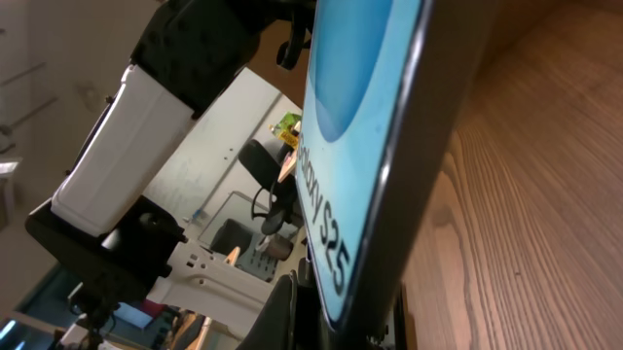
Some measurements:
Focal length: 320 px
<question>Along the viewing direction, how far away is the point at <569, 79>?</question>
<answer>0.463 m.</answer>
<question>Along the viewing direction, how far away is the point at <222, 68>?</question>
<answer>0.219 m.</answer>
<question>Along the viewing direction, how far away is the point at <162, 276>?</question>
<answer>0.331 m.</answer>
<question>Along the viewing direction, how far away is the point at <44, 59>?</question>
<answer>2.506 m.</answer>
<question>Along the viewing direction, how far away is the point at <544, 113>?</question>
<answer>0.470 m.</answer>
